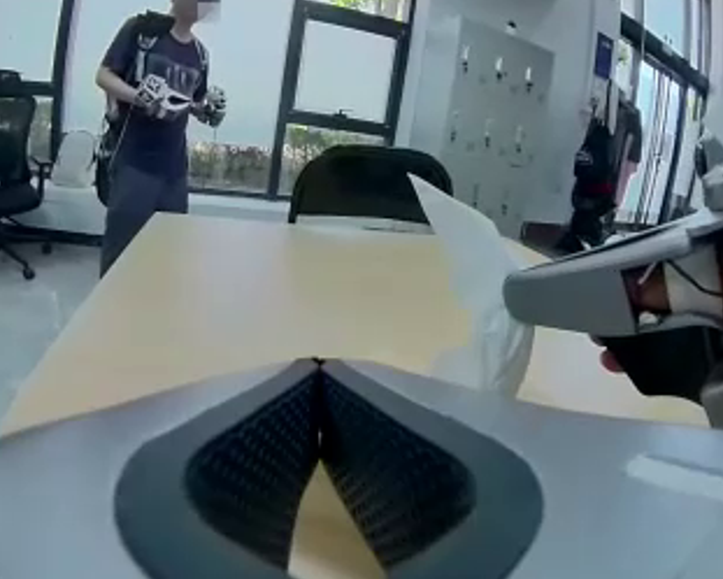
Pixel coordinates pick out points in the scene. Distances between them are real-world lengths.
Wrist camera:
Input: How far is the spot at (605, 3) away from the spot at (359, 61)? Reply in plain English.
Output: That's roughly 2.58 meters.
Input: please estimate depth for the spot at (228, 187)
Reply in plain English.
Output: Its depth is about 2.19 meters.
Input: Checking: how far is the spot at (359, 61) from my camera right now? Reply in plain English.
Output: Close to 2.10 meters.
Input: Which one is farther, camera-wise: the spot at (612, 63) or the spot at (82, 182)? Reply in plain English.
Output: the spot at (612, 63)
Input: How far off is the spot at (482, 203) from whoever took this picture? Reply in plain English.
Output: About 2.13 meters.
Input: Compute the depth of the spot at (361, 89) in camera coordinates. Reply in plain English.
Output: Roughly 2.19 meters from the viewpoint.
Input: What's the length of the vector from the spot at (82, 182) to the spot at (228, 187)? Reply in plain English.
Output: It comes to 0.96 meters.
